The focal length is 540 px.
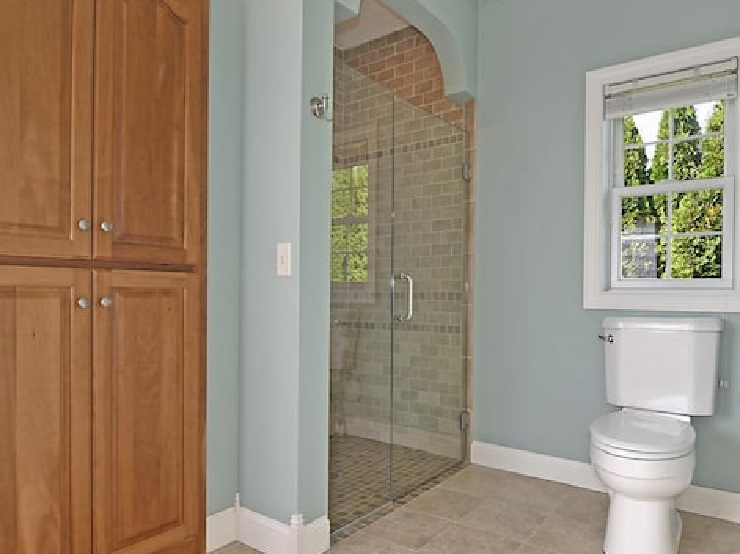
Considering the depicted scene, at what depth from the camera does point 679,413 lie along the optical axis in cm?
213

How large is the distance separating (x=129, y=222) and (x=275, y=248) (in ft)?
1.60

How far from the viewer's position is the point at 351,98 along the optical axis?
7.99 ft

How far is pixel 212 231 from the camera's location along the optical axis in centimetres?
211

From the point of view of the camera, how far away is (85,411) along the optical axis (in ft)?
5.72

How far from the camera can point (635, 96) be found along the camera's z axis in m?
2.48

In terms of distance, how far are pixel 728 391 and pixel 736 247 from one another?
635mm

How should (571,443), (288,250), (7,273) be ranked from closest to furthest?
(7,273), (288,250), (571,443)

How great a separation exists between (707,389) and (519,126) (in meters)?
1.61

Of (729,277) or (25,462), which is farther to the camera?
(729,277)

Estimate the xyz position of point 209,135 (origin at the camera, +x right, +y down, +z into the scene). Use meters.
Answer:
(-0.60, -0.53, 2.11)

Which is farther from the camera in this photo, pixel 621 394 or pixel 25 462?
pixel 621 394

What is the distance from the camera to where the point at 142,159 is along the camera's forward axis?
1.90m

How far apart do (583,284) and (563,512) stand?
1075 mm

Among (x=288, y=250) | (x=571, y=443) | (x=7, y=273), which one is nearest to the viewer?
(x=7, y=273)

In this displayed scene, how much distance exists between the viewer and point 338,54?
8.02ft

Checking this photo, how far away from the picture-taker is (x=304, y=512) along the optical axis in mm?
1997

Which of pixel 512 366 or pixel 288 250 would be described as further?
pixel 512 366

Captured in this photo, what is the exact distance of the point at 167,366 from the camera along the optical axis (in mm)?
1958

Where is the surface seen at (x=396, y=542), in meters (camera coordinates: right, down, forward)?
(0.11, 1.05, 2.10)

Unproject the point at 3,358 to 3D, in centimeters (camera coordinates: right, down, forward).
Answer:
(-101, 23, 159)

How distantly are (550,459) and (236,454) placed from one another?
5.15ft

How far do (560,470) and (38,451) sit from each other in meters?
2.23
